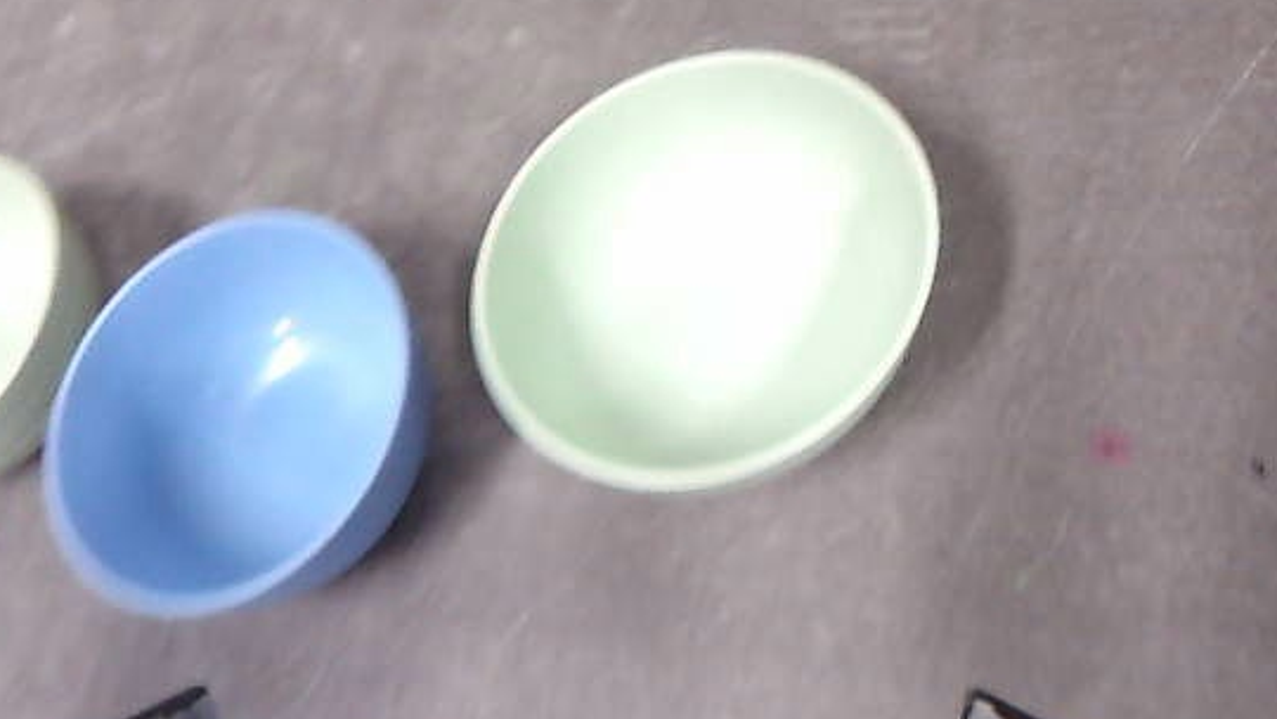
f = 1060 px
What's the distance to the blue bowl from the camera position?
Options: 0.280 metres | 0.404 metres
Answer:
0.404 metres
From this photo, how wide is the blue bowl?
Options: 0.269 metres | 0.135 metres | 0.533 metres | 1.059 metres
Answer:
0.135 metres
